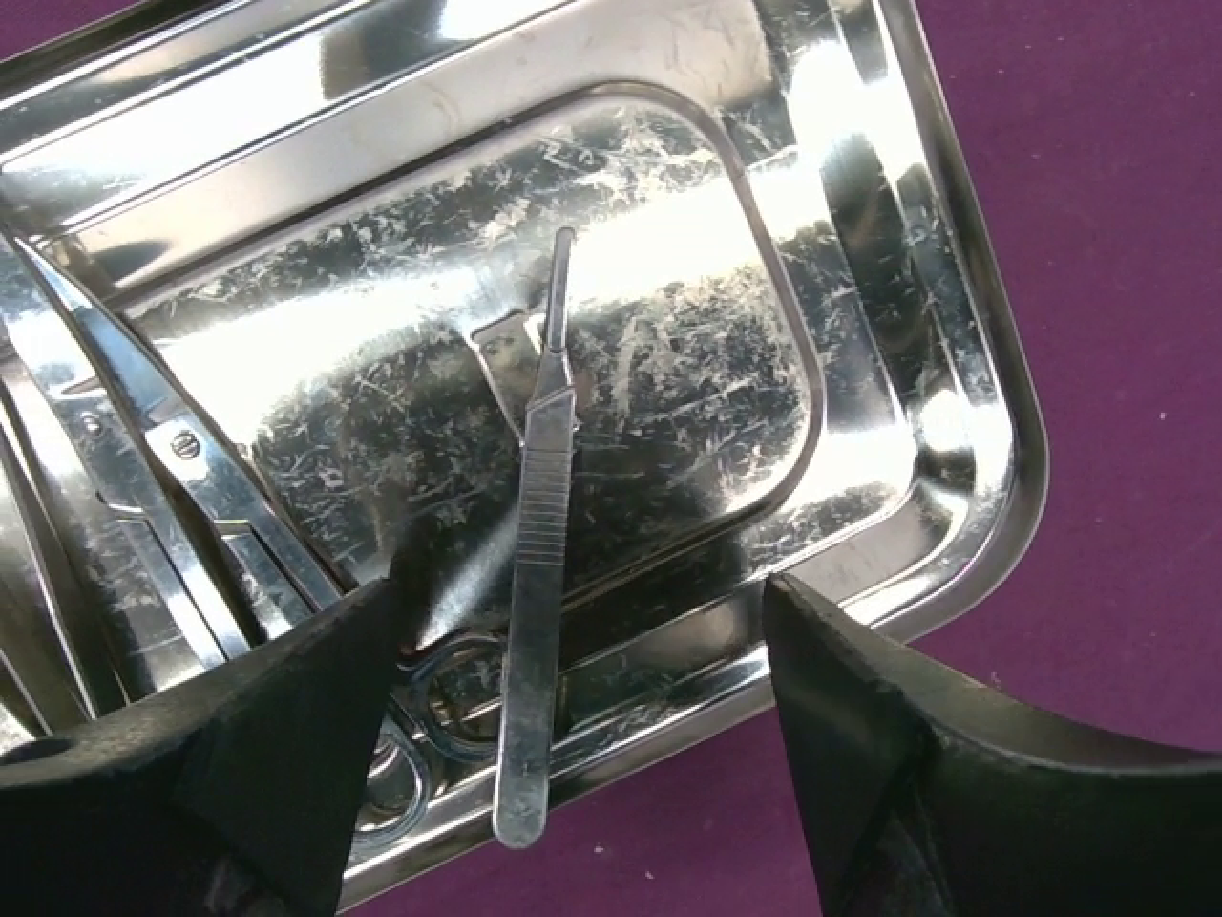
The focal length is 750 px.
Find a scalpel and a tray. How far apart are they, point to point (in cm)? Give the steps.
Scalpel: pixel (535, 554), depth ≈ 15.2 cm
Tray: pixel (955, 383), depth ≈ 15.5 cm
Offset across the image ≈ 9.4 cm
Depth offset = 15.5 − 15.2 = 0.3 cm
Total distance = √(offset across the image² + depth offset²) = √(9.4² + 0.3²) = 9.4 cm
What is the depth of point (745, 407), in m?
0.15
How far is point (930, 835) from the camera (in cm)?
7.4
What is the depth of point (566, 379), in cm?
14.7
